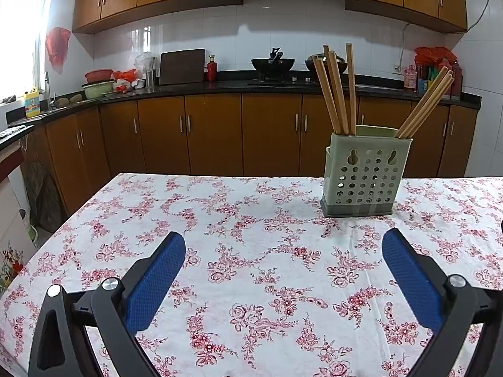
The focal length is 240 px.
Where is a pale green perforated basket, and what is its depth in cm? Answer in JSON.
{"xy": [365, 165], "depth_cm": 35.1}
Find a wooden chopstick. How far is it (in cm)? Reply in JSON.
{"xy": [318, 62], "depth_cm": 26.2}
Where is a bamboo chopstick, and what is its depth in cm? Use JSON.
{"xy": [448, 80], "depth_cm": 26.9}
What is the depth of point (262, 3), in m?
1.681
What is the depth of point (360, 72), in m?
1.930
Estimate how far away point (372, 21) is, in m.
1.759
